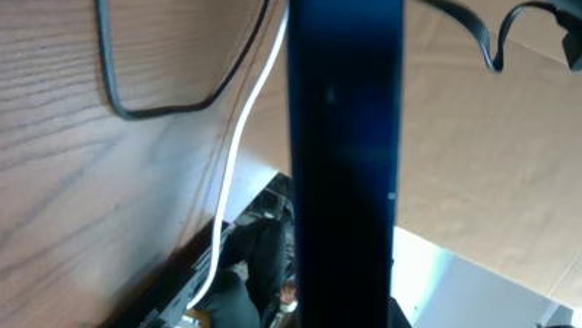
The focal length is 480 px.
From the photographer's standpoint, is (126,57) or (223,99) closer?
(126,57)

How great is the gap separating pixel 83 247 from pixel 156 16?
0.15 m

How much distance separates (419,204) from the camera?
2.921 ft

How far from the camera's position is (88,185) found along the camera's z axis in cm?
29.1

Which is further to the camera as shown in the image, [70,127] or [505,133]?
[505,133]

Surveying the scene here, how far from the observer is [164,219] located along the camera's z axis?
43.8 centimetres

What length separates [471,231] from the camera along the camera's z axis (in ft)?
2.86

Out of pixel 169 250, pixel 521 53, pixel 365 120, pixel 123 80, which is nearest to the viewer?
pixel 365 120

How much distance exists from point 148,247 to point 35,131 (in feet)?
0.75

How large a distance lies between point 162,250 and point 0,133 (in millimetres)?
283

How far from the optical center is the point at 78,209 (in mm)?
293

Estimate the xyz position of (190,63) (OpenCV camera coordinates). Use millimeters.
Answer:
(-69, -71, 344)

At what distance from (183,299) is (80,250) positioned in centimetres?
21.5

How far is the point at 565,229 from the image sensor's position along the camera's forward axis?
811 mm

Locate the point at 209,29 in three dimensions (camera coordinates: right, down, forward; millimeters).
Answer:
(-57, -96, 347)

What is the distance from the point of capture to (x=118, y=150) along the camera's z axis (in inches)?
12.04

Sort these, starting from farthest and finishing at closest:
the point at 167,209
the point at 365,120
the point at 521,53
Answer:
the point at 521,53, the point at 167,209, the point at 365,120

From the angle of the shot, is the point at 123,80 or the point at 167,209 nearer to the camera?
the point at 123,80

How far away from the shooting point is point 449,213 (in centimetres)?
87.5

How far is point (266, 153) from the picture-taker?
29.26 inches

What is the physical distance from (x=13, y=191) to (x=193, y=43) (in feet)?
0.50

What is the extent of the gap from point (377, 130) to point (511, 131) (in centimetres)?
83.2

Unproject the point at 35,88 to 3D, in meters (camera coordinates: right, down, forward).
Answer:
(-0.106, -0.032, 0.213)
